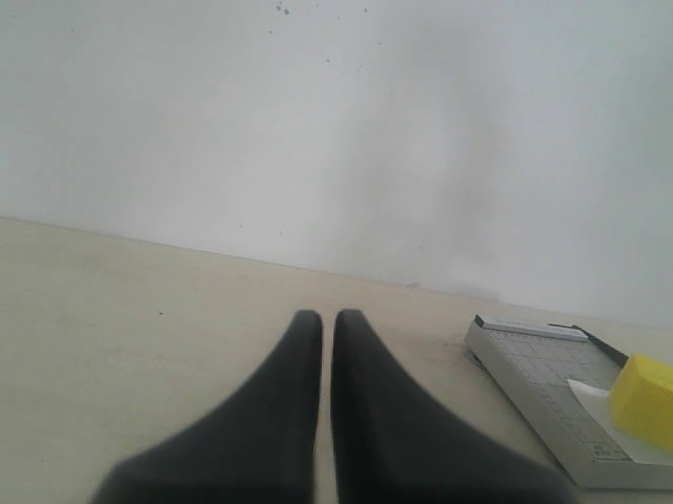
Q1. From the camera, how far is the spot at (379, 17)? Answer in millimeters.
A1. The distance between the lens and the spot at (379, 17) is 608 mm.

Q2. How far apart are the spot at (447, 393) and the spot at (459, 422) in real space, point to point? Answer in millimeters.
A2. The actual distance between the spot at (447, 393) and the spot at (459, 422) is close to 505 mm.

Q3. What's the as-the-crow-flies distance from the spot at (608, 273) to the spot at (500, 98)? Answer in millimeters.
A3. The direct distance between the spot at (608, 273) and the spot at (500, 98) works out to 377 mm.

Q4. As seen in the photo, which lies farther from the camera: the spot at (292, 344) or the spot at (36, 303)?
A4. Depth comparison of the spot at (292, 344) and the spot at (36, 303): the farther is the spot at (36, 303).

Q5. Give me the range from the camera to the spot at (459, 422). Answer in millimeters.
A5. The distance between the camera and the spot at (459, 422) comes out to 70 mm.

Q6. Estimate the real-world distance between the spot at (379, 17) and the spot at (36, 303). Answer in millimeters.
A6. The distance separating the spot at (379, 17) and the spot at (36, 303) is roughly 485 mm.

